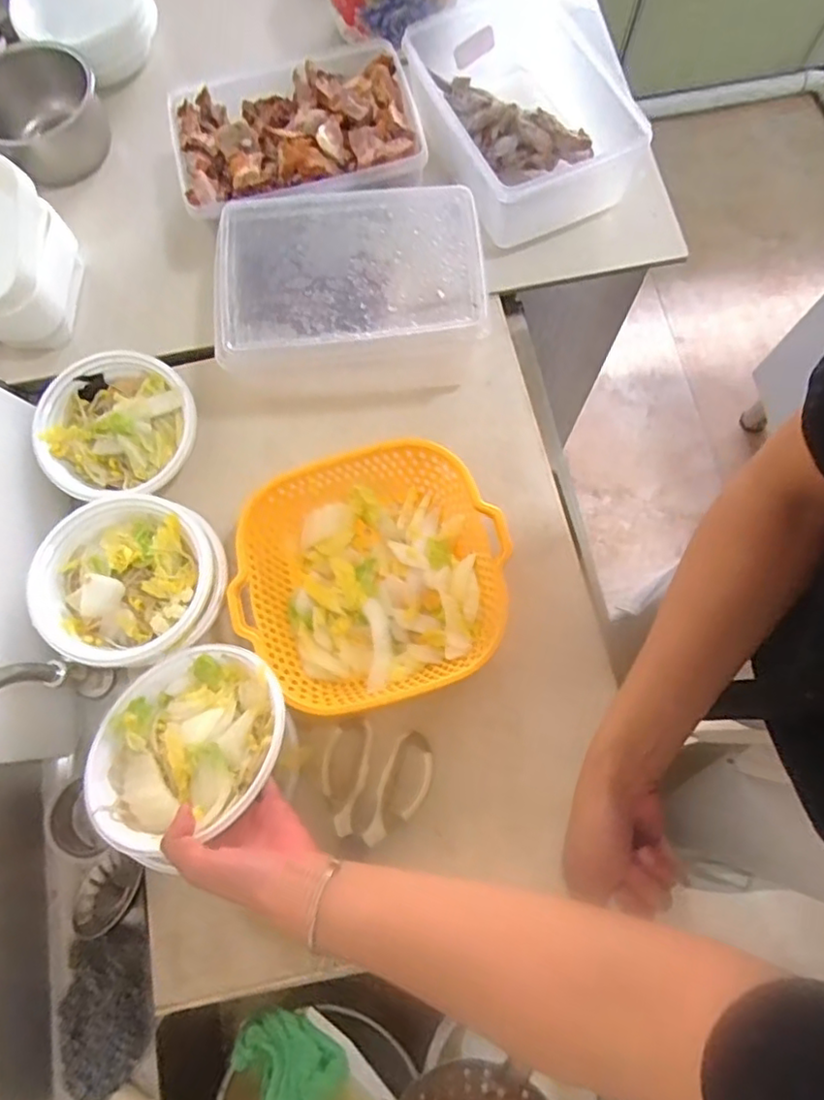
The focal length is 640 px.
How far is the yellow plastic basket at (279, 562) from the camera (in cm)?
58.1
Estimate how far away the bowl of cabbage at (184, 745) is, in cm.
53.2
